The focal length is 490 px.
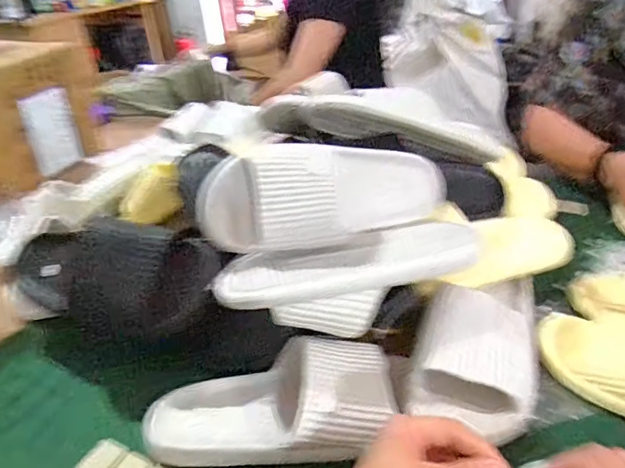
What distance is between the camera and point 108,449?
1.524 ft

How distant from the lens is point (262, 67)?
1595 mm

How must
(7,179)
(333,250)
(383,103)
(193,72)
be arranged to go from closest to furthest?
(333,250) → (383,103) → (7,179) → (193,72)

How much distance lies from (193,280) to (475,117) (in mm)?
2058

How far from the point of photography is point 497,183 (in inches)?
25.59

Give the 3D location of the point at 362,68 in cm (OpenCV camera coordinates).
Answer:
(13.6, -45.6, 135.1)

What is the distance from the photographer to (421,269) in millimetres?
507

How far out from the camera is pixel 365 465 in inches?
14.37

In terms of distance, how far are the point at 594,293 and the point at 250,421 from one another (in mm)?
417

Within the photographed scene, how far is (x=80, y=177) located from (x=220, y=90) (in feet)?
2.651

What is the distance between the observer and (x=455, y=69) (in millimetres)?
2210

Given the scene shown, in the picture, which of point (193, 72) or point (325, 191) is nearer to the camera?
point (325, 191)

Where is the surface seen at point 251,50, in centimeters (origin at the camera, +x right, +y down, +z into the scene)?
(-19.7, -59.4, 159.3)

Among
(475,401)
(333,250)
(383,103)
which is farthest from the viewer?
(383,103)

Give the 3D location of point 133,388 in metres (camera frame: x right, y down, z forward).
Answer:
(-0.190, 0.164, 0.522)

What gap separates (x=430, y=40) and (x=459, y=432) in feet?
7.123

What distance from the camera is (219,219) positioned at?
48.6 centimetres

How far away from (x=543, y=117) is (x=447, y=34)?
4.863 ft

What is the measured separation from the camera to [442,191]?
0.570 metres

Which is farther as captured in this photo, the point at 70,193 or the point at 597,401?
the point at 70,193

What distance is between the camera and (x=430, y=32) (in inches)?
87.13

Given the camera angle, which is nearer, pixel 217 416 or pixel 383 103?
pixel 217 416

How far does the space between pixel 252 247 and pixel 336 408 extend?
6.80 inches
